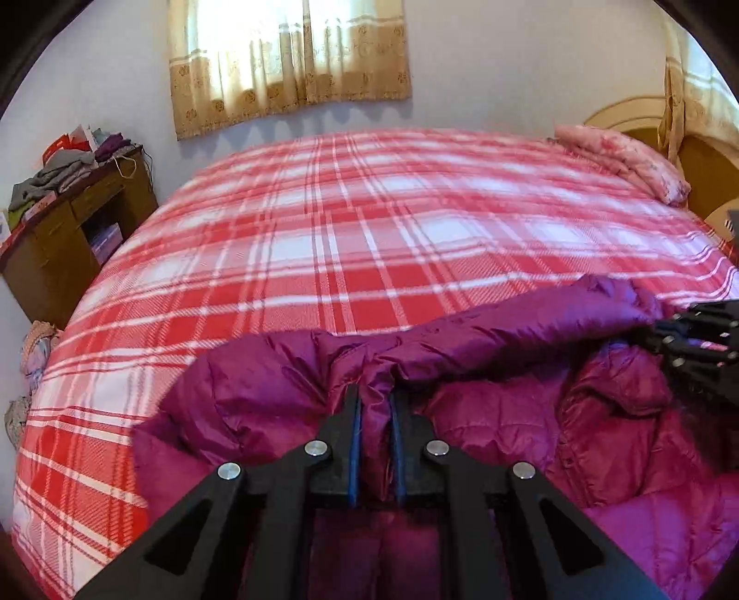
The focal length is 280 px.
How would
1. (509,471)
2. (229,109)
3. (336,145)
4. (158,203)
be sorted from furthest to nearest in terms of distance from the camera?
(158,203)
(229,109)
(336,145)
(509,471)

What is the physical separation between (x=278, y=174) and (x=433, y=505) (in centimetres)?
58.5

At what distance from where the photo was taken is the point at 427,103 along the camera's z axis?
142.9 cm

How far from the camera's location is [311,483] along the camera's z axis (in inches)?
2.51

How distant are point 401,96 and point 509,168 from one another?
1349mm

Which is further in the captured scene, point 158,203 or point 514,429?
point 158,203

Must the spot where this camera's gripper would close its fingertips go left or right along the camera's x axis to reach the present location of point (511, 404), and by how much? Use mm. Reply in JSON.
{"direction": "right", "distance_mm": 69}

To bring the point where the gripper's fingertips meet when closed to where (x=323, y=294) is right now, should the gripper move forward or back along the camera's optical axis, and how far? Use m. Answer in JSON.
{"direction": "forward", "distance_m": 0.095}

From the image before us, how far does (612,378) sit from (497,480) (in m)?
0.12

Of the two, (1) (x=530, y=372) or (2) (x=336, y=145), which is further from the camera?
(2) (x=336, y=145)

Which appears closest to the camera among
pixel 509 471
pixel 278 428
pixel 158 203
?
pixel 509 471

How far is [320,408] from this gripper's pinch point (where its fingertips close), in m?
0.03

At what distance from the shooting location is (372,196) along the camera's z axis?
1.191ft

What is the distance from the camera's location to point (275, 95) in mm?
1212

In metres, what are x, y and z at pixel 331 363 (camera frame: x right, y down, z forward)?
(-0.020, 0.023, 0.140)

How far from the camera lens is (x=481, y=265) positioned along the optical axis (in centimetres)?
24.4

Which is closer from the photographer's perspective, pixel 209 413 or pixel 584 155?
pixel 209 413

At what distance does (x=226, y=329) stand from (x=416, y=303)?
0.488ft

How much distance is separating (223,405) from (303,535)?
10.2cm

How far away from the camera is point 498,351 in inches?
4.94

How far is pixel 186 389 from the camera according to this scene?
0.13 metres

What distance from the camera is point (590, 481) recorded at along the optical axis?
90mm

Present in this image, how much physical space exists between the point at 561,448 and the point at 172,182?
7.432 ft

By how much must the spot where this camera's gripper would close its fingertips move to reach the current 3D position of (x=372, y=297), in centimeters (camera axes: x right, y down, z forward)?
(0.0, -5.1, 9.1)

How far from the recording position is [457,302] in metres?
0.21

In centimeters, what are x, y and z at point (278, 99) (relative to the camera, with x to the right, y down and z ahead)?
(-54.8, -127.6, 123.5)

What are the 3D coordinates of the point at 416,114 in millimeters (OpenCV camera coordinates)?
(285, -1320, 1483)
